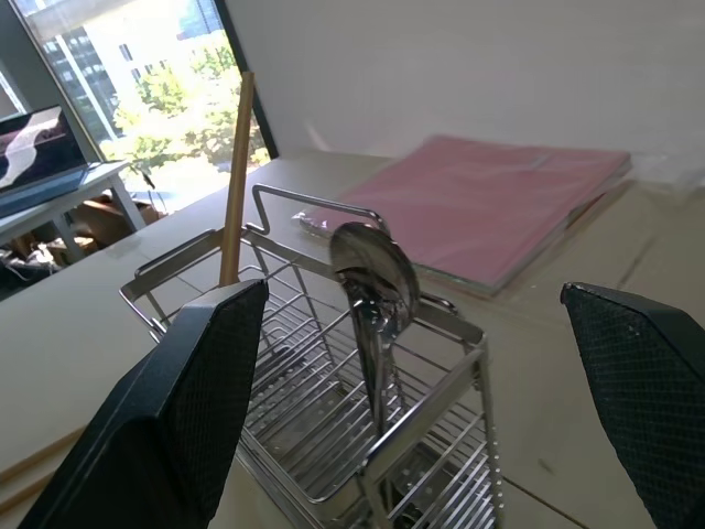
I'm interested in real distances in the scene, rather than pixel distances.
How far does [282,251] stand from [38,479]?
0.927 feet

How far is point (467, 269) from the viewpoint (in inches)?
16.92

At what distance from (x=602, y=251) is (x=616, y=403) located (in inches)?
14.55

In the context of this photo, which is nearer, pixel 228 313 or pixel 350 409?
pixel 228 313

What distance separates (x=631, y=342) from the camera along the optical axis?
0.249 feet

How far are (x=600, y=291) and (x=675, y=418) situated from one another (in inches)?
1.18

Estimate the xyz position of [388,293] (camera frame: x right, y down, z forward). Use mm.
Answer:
(18, 12, 190)

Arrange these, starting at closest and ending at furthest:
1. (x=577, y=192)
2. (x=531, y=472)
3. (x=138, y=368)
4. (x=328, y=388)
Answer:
1. (x=138, y=368)
2. (x=531, y=472)
3. (x=328, y=388)
4. (x=577, y=192)

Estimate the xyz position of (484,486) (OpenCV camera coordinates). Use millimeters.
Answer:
(69, 112, 218)

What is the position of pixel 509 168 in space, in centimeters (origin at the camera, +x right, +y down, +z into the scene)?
(21.2, -12.7, 56.6)

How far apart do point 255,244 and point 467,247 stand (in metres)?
0.25

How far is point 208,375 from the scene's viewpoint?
6.9 cm

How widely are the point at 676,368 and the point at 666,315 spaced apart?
0.01 metres

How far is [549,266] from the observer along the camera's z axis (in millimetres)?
404

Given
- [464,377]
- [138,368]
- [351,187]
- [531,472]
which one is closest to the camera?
[138,368]

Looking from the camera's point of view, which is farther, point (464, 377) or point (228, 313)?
point (464, 377)

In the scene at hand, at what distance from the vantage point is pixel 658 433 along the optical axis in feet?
0.23

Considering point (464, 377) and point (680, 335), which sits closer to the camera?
point (680, 335)

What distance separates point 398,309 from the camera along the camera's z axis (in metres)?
0.19

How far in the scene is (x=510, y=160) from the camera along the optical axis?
0.58 meters

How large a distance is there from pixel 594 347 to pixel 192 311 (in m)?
0.08

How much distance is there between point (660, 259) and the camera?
369 millimetres

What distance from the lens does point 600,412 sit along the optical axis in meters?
0.09
